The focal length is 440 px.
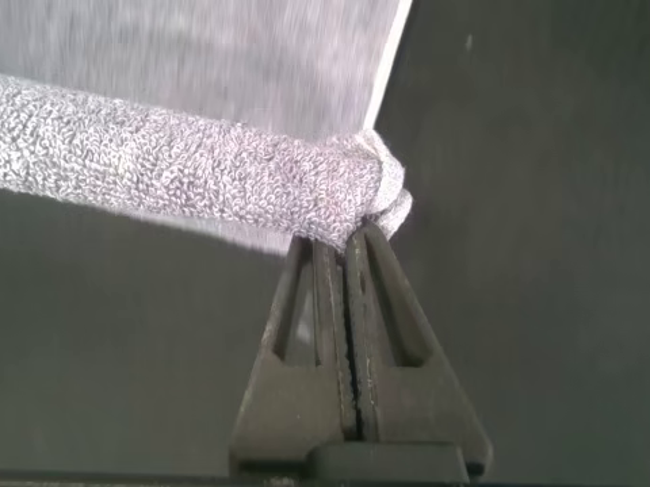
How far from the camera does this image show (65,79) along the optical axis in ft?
0.72

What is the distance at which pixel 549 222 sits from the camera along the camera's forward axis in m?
0.26

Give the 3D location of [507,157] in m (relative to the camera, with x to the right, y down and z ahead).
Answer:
(0.101, -0.048, 0.252)

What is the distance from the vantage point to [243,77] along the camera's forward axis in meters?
0.23

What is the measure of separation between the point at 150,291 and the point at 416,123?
0.18m

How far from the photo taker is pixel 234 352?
10.60 inches

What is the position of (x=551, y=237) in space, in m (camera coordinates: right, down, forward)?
(0.132, -0.004, 0.265)

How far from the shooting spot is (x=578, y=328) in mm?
281

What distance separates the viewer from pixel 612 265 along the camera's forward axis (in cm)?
27.2

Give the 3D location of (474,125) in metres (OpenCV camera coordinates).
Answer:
(0.082, -0.065, 0.247)

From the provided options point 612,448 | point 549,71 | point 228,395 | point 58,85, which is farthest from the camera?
point 612,448

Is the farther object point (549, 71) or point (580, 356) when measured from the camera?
point (580, 356)

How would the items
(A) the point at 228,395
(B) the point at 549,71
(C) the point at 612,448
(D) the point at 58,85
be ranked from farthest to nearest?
(C) the point at 612,448 → (A) the point at 228,395 → (B) the point at 549,71 → (D) the point at 58,85

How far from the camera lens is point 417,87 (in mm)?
240

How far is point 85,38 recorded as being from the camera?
216 mm

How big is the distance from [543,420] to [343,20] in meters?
0.28

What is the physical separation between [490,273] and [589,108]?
0.10 meters

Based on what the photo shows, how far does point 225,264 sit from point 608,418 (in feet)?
0.88

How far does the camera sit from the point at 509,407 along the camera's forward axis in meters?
0.29

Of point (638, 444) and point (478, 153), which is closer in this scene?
point (478, 153)

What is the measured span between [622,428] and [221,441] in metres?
0.27

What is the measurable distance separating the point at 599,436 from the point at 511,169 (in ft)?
0.63

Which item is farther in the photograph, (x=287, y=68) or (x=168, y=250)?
(x=168, y=250)
